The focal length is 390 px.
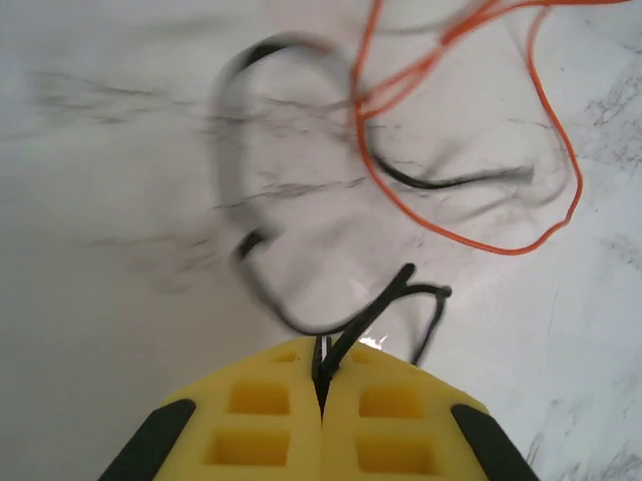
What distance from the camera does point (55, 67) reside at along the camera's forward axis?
0.287 feet

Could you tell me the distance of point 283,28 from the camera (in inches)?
4.30

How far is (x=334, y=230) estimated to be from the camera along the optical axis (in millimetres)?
117

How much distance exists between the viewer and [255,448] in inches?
2.42

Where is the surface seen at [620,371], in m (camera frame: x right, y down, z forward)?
(0.139, 0.061, 0.178)

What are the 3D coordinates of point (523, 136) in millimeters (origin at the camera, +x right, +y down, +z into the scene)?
(79, -40, 150)

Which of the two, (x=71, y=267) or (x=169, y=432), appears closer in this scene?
(x=169, y=432)

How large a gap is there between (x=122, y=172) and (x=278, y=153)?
0.131 ft

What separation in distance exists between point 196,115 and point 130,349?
60 mm

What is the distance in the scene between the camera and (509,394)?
0.149 meters

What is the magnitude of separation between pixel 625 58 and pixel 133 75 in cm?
20.6

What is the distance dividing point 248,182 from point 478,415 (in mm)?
76

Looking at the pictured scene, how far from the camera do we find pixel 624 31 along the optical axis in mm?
176

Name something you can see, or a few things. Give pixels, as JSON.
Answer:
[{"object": "black cable", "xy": [391, 296]}]

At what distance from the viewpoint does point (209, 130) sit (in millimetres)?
101

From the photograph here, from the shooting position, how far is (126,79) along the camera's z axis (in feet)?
0.306

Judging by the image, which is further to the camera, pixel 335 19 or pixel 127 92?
pixel 335 19

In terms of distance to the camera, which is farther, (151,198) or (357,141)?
(357,141)
